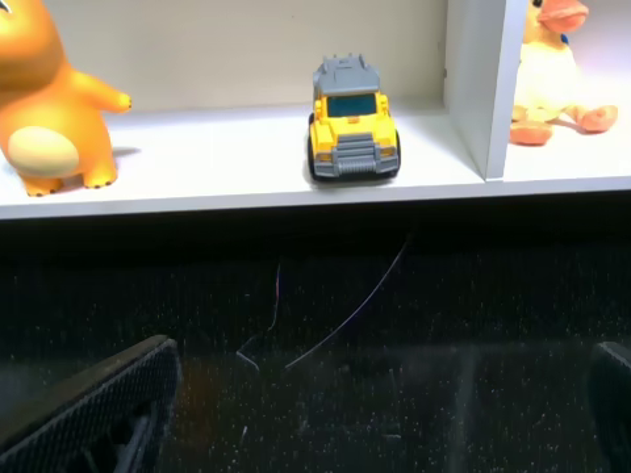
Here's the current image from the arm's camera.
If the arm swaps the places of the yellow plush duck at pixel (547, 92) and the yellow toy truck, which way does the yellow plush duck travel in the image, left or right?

Left

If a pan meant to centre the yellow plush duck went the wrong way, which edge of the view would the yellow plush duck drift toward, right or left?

Right

